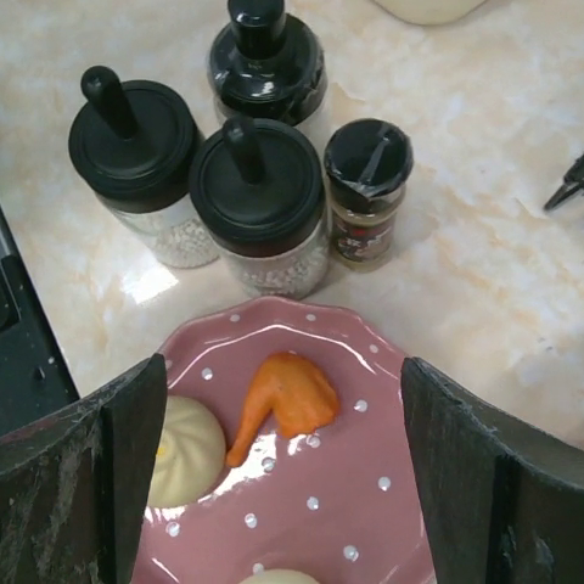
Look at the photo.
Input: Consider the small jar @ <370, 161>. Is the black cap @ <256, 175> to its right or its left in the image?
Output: Left.
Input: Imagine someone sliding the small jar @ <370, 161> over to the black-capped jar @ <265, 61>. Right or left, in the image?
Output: Left.
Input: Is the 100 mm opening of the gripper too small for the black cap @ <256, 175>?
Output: No.
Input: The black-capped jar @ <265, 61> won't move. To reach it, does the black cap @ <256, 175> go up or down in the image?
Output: Up.
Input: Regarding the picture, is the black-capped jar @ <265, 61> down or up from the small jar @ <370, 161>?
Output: Up.
